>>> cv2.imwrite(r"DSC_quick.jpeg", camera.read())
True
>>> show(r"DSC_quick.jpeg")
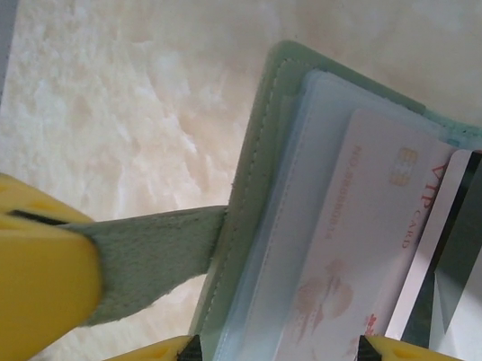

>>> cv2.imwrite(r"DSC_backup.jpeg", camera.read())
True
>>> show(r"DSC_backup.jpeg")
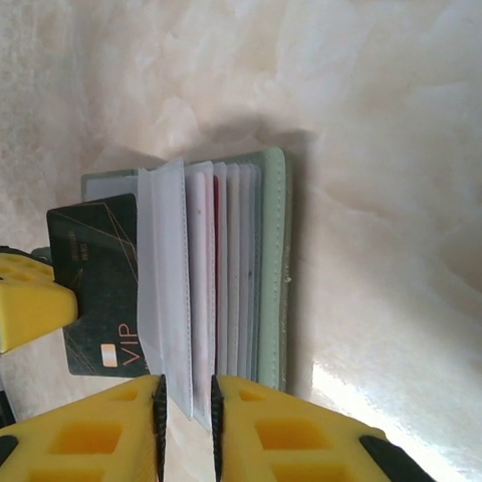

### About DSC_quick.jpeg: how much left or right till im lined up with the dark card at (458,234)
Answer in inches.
Around 2.3 in to the right.

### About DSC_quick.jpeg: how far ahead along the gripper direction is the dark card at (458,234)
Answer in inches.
Looks like 1.4 in.

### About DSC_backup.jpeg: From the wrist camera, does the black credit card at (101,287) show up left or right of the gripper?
Left.

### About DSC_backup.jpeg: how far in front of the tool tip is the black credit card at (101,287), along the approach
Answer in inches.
That'd be 3.6 in.

